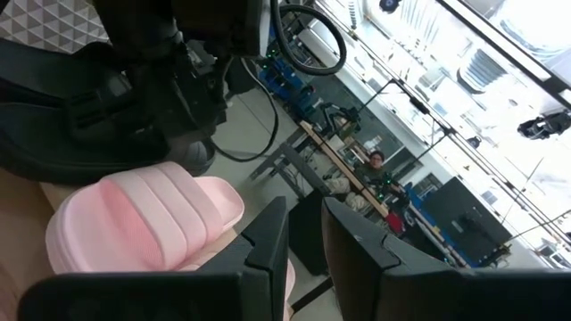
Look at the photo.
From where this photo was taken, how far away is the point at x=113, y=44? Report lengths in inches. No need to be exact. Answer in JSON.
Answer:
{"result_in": 9}
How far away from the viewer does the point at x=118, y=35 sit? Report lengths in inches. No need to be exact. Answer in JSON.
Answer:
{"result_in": 9}
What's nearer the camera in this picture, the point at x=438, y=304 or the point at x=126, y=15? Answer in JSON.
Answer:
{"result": "point at x=438, y=304"}
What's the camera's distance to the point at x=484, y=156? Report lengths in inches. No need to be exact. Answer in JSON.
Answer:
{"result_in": 156}
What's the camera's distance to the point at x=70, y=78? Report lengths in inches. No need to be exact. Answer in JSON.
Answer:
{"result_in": 12}
